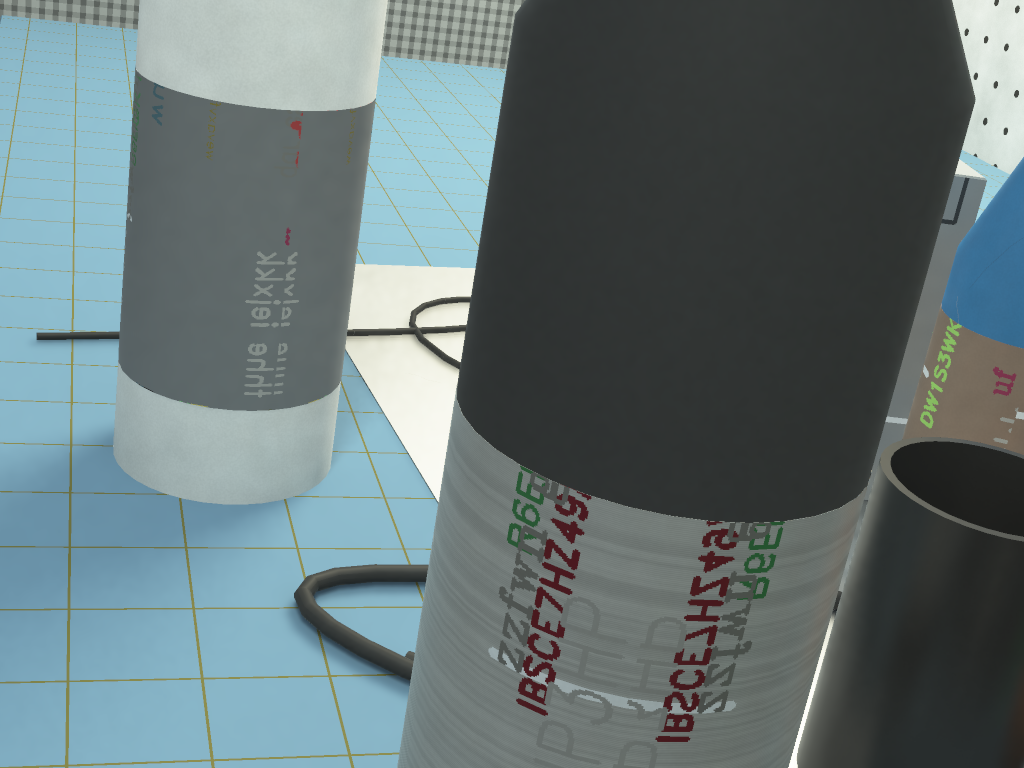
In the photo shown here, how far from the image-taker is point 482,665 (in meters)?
0.297

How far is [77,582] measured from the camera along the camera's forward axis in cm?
50.0

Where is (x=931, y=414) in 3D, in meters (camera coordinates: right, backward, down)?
(0.157, -0.550, 0.011)

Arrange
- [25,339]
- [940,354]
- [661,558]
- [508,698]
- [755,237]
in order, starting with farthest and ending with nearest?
[25,339] > [940,354] > [508,698] > [661,558] > [755,237]

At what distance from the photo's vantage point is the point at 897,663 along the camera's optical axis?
1.380 feet

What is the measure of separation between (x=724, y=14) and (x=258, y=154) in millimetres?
298

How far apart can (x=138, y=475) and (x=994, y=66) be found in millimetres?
1089

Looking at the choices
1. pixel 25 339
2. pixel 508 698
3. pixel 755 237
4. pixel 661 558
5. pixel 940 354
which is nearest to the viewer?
pixel 755 237

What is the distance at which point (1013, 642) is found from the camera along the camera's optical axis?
16.07 inches

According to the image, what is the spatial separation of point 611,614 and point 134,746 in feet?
0.671

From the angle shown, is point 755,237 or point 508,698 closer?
point 755,237

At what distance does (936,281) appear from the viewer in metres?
0.618

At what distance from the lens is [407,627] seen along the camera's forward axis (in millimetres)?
506

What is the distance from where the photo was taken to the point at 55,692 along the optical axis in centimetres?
44.3

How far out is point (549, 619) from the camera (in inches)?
11.17

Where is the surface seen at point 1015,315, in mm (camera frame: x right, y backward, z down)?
(177, -519, -24)

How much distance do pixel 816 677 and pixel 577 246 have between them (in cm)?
30.2

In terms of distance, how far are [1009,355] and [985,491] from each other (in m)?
0.084

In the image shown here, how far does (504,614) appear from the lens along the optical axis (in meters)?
0.290

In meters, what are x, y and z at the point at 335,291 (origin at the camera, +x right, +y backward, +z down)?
(-0.067, -0.556, -0.035)

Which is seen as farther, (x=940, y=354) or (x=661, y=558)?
(x=940, y=354)

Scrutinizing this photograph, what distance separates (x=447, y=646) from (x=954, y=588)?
0.550ft

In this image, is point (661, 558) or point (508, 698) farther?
point (508, 698)
